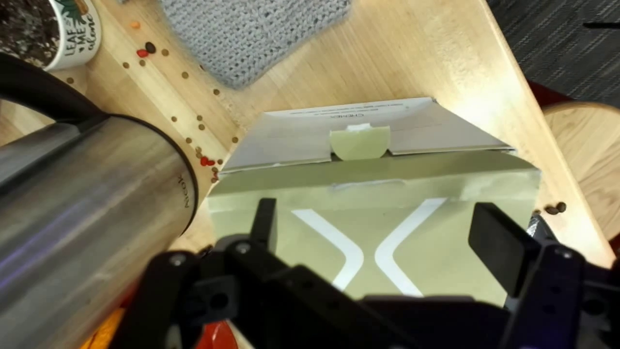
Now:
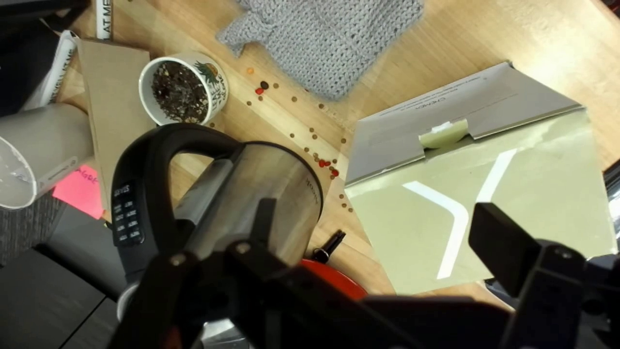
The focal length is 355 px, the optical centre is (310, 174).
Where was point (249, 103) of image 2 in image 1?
[126, 64]
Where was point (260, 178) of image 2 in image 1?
[115, 160]
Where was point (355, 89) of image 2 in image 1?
[260, 82]
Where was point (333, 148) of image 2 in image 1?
[220, 146]
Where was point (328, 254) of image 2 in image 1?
hidden
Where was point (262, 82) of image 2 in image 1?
[148, 43]
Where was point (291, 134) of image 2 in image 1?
[173, 118]
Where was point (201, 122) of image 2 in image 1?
[46, 67]
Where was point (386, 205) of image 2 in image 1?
hidden
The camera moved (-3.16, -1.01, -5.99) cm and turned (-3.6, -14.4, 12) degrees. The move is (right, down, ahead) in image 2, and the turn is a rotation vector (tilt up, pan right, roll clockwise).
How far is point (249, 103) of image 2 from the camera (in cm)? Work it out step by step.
Match in image 1: (126, 64)
Lens distortion: small
Corrected for the turn = (126, 64) rotated by (3.6, 14.4, -12) degrees = (207, 80)
Shift in x = 207 - 249 = -42 px
Pixels from centre = 207 - 310 = -103 px
Depth = (focal length · move right - pixels from centre · move ahead) / shift = (355 · (-3.16) - (-103) · (-5.99)) / (-42) = (-1121.8 - 616.97) / (-42) = -1738.77 / (-42) = 41.4 cm
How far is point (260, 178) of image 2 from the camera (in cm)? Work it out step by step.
Match in image 1: (115, 160)
Lens distortion: small
Corrected for the turn = (115, 160) rotated by (3.6, 14.4, -12) degrees = (217, 168)
Shift in x = 217 - 260 = -43 px
Pixels from centre = 217 - 310 = -93 px
Depth = (focal length · move right - pixels from centre · move ahead) / shift = (355 · (-3.16) - (-93) · (-5.99)) / (-43) = (-1121.8 - 557.07) / (-43) = -1678.87 / (-43) = 39.0 cm
